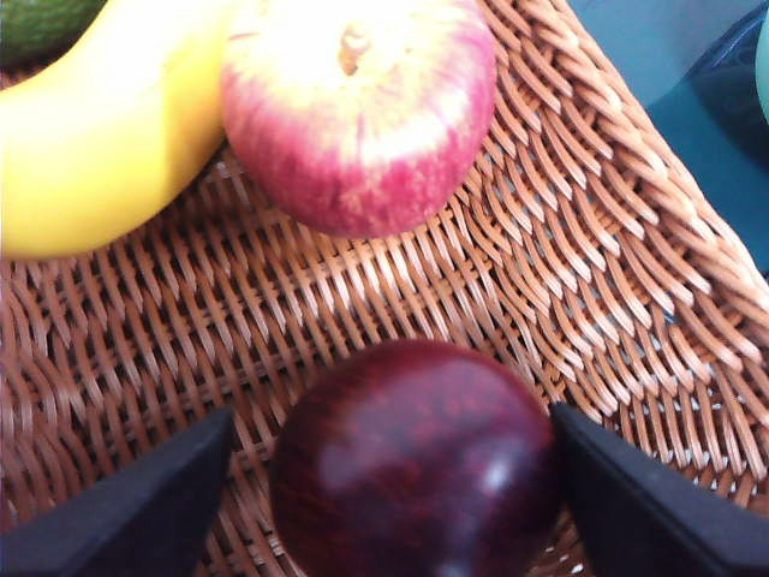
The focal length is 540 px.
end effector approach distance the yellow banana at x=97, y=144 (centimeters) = 1.8
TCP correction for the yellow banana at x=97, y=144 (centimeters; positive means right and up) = (-6.5, 5.9)
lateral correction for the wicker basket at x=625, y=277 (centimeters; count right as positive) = 6.1
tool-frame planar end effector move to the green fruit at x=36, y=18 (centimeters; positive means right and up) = (-9.7, 8.8)
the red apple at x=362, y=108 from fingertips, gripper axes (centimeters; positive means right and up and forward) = (-0.8, 6.6, 1.8)
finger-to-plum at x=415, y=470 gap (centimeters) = 2.3
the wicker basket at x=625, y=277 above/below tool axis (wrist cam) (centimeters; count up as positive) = 2.2
